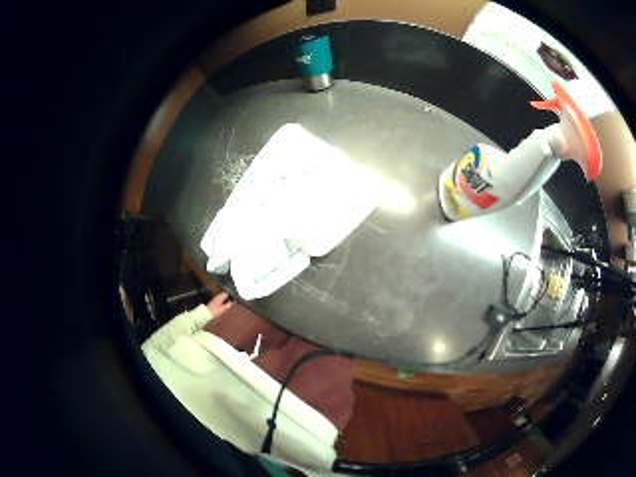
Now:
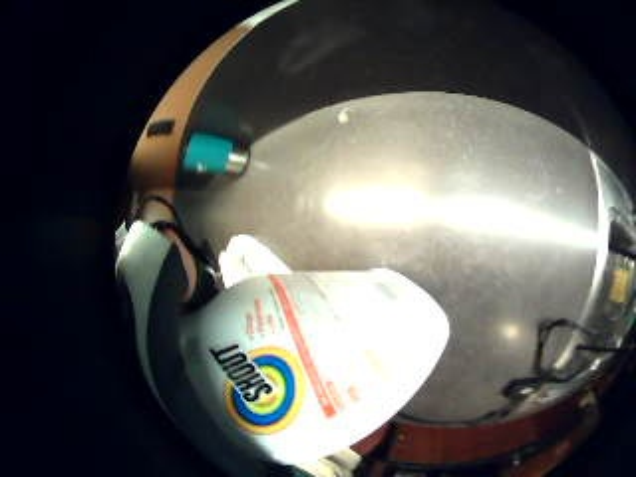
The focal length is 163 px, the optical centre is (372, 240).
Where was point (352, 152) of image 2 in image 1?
[428, 131]
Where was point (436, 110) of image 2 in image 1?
[469, 134]
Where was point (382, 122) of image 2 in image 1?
[445, 126]
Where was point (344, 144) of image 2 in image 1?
[425, 125]
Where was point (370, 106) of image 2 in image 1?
[440, 116]
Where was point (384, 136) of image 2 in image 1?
[445, 133]
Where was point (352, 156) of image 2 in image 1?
[428, 132]
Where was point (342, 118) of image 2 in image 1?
[425, 112]
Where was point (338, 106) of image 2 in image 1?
[423, 105]
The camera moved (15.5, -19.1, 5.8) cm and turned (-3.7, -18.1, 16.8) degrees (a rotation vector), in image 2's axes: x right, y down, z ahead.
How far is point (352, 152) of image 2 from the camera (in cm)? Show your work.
Same point in image 1: (428, 131)
Lens distortion: too large to triangulate
Depth by eye ≈ 18.0 cm
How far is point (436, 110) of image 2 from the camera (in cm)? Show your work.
Same point in image 1: (469, 134)
Lens distortion: too large to triangulate
Depth by eye ≈ 14.8 cm
